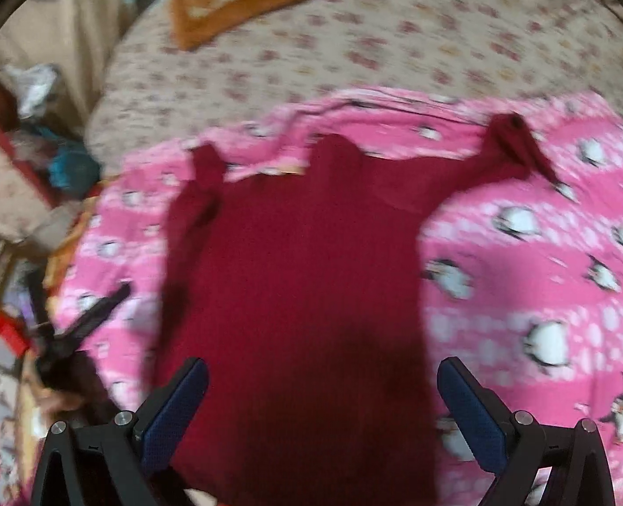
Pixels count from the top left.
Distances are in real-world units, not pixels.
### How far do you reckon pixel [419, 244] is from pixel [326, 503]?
The distance is about 25.6 cm.

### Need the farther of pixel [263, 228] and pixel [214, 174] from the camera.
I think pixel [214, 174].

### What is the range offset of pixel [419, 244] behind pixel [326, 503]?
Estimated 9.5 cm.

